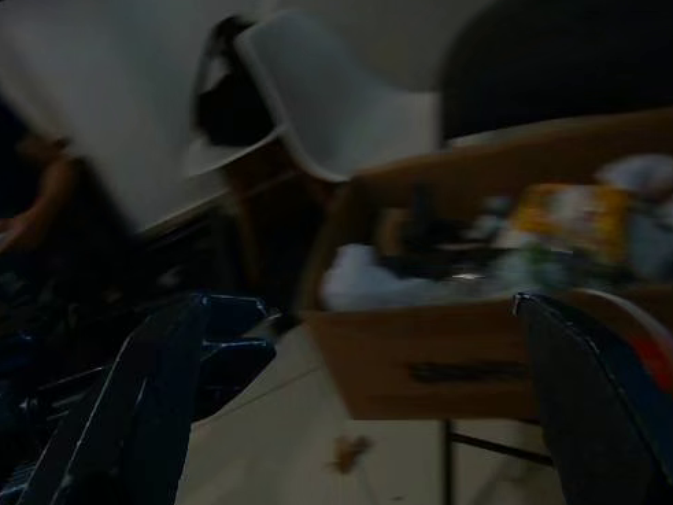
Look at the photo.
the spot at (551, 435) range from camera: 0.094m
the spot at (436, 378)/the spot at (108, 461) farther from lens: The spot at (436, 378)
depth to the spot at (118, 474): 0.067m
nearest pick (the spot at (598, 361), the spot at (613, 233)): The spot at (598, 361)
